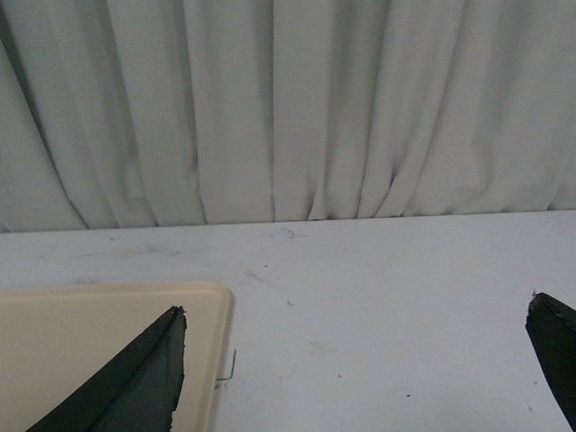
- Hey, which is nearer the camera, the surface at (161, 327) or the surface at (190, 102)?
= surface at (161, 327)
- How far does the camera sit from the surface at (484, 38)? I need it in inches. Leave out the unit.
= 18.8
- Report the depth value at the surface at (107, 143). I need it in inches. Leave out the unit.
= 21.1
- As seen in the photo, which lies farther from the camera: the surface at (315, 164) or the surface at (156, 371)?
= surface at (315, 164)
